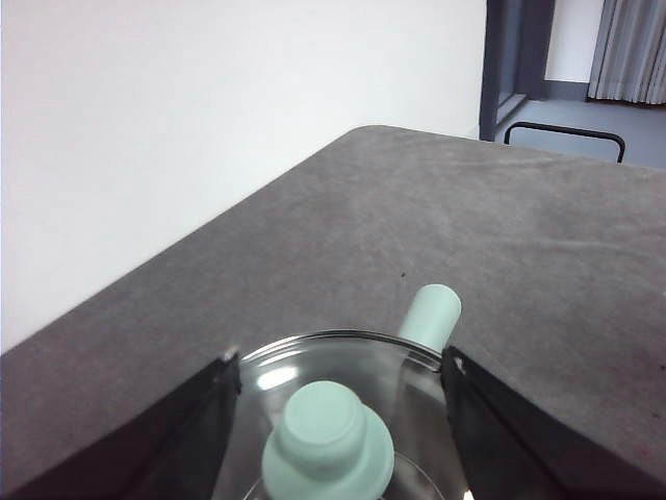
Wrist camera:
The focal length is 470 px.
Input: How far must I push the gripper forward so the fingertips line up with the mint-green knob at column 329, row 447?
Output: About 2.2 cm along the axis.
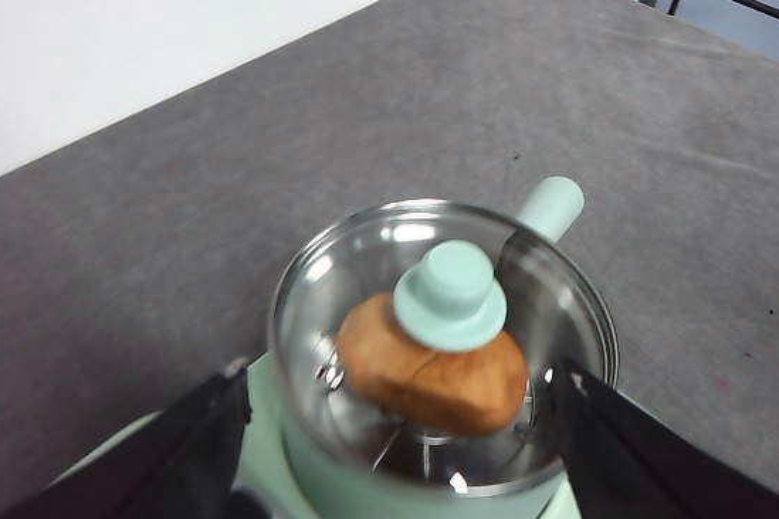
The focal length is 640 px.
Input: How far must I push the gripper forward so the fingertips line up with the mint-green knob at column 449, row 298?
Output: About 13.4 cm along the axis.
